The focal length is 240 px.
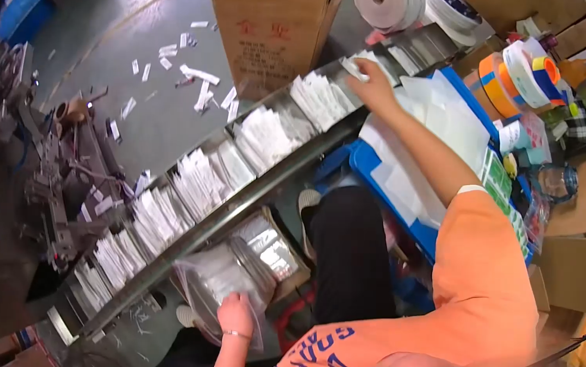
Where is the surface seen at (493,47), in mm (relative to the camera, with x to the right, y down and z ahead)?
(899, -659, 685)

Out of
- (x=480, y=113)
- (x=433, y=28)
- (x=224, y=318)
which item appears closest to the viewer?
(x=224, y=318)

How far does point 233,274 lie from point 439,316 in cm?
43.3

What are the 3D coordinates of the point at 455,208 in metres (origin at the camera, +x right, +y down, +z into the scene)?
(0.220, 0.032, 0.272)

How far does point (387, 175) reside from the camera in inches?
16.67

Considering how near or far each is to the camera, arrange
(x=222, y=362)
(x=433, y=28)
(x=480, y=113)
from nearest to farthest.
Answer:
(x=222, y=362), (x=480, y=113), (x=433, y=28)

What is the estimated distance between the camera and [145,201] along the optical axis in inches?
16.75

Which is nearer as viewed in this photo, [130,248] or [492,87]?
[130,248]

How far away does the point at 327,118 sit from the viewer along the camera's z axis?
476mm

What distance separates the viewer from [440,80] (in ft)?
1.573

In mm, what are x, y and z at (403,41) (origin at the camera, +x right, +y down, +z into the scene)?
(342, -467, 623)

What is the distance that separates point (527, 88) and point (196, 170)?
0.867 meters

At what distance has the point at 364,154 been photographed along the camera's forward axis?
1.391 ft

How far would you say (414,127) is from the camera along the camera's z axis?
0.330 m

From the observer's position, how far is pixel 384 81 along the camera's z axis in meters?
0.363

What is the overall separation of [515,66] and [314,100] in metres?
0.578

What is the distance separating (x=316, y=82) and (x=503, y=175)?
0.543 metres

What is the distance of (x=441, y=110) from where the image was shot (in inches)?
17.38

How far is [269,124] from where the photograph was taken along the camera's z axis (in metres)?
0.480

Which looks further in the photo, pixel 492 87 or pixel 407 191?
pixel 492 87

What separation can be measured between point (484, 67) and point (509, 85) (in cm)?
10.0

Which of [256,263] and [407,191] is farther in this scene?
[256,263]

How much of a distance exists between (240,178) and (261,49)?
34.1cm
